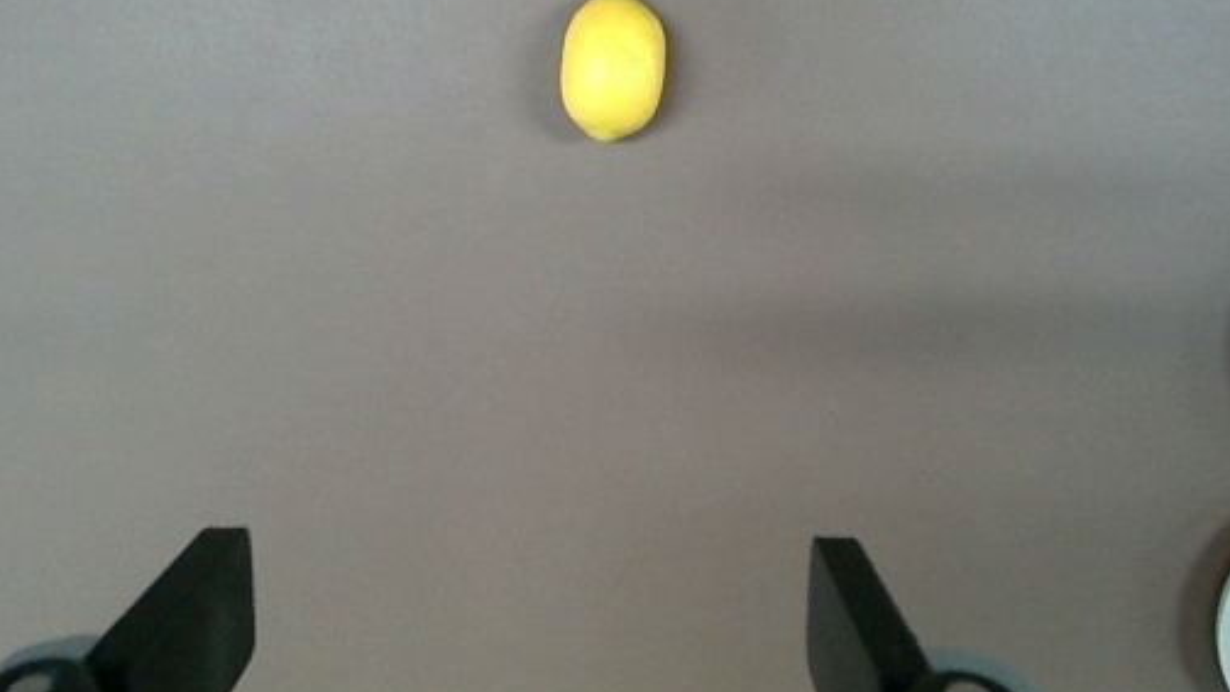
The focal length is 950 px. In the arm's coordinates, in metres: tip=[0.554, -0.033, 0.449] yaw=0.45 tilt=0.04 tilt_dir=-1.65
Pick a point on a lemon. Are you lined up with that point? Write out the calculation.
Lemon: pixel (615, 45)
Going straight down, the gripper lands at: (590, 238)
Gap right in the image ≈ 0.018 m
Gap up in the image ≈ 0.118 m
Image right, in the arm's axes = (cos(yaw), sin(yaw)) = (cos(0.45), sin(0.45)) = (0.900, 0.435)
Image up, in the arm's axes = (-sin(yaw), cos(yaw)) = (-0.435, 0.900)
Move = gap right × image right + gap up × image up = 0.018 × (0.900, 0.435) + 0.118 × (-0.435, 0.900) = (-0.035, 0.114) m
Goal = tip + move = (0.554, -0.033) + (-0.035, 0.114) = (0.519, 0.081) m
Distance to move = √((-0.035)² + 0.114²) = 0.119 m
Lined up (within 0.02 m)? 0.119 ≥ 0.02, so no
